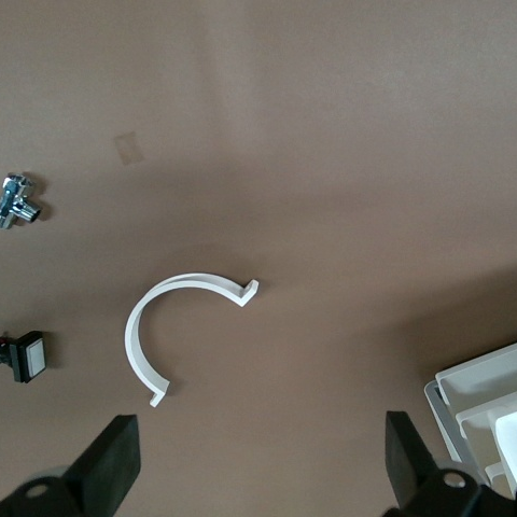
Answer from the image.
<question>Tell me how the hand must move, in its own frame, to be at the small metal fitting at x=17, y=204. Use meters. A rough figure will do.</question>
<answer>It's 0.27 m left, 0.10 m up and 0.27 m forward.</answer>
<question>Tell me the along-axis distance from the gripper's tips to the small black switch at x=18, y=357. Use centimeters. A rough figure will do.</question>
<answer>The small black switch at x=18, y=357 is 29 cm ahead.</answer>
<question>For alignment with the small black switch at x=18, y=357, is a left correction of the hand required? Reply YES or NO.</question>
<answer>YES</answer>
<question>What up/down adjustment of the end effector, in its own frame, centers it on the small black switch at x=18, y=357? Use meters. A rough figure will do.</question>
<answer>The gripper's vertical error to the small black switch at x=18, y=357, expressed in its own frame, is 0.07 m down.</answer>
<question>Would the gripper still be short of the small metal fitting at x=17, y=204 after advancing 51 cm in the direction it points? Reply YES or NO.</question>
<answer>NO</answer>
